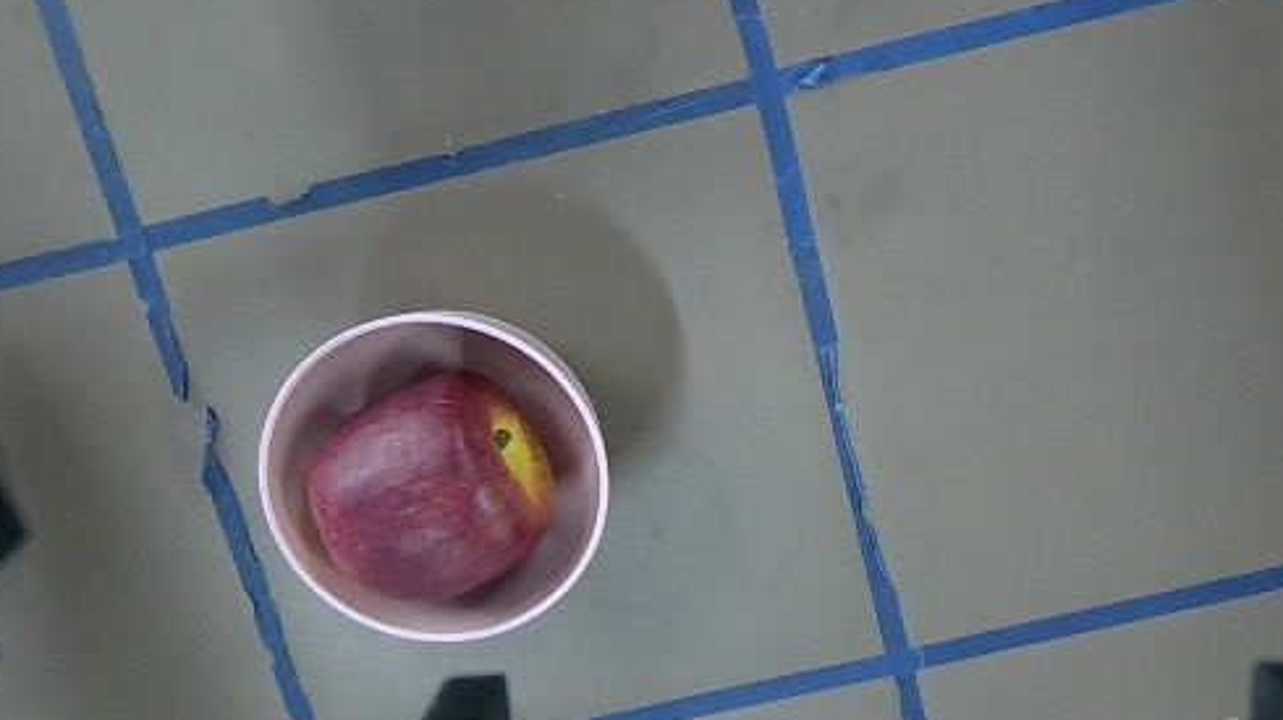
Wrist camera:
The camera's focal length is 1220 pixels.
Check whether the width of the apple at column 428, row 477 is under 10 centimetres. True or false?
True
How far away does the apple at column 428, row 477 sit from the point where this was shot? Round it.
42 centimetres.
